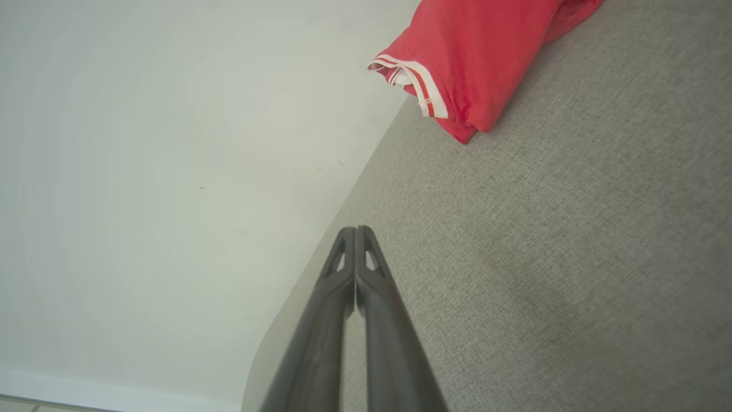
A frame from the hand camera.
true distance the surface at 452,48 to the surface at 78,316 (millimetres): 1078
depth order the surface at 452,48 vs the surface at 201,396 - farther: surface at 201,396
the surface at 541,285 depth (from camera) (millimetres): 149
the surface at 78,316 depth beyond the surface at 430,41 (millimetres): 505
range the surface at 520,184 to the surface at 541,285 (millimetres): 68
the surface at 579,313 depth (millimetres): 130
